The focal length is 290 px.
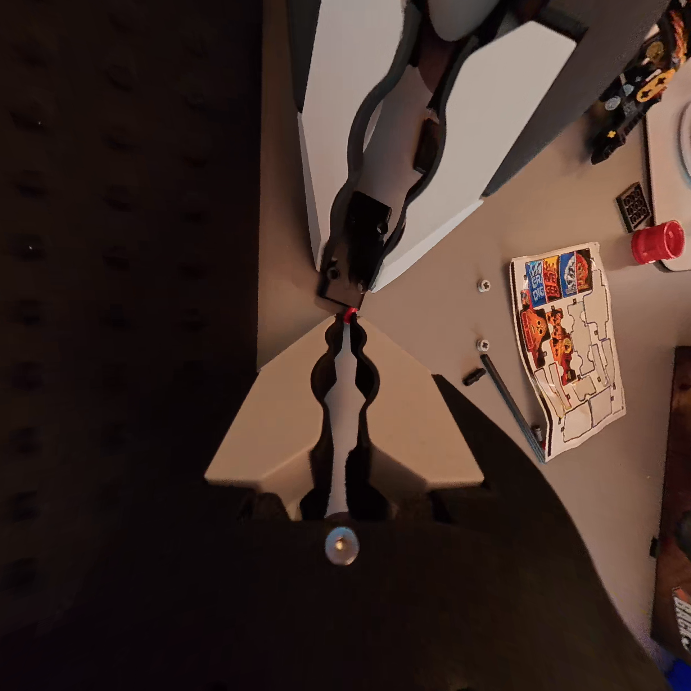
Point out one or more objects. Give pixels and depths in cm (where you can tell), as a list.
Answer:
- red wheel hub [658, 243]: 23.1 cm
- small red pin [348, 313]
- part-built model [636, 75]: 19.8 cm
- black block [355, 254]: 14.9 cm

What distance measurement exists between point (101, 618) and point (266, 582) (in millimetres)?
25

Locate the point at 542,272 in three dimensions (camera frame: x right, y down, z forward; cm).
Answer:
(14.2, -5.3, 20.8)

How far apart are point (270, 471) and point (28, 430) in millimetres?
93

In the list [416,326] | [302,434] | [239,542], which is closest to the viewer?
[239,542]

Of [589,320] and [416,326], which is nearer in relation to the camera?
[416,326]

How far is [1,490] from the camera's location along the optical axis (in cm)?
9.4

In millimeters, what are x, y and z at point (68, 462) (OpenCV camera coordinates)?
(-95, 40, 100)

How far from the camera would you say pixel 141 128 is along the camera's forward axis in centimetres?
10.7

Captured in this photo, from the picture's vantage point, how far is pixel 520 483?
0.064 m

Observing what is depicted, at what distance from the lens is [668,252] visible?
229mm

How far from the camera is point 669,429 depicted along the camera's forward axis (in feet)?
0.866

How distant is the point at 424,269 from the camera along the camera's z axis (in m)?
0.174

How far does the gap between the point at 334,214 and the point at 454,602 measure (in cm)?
12.4

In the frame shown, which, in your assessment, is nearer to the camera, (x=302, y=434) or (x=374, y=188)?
(x=302, y=434)

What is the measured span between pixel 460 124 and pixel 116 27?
0.416 ft

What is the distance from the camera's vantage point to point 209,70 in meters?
0.115

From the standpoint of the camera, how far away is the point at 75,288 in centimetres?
10.0
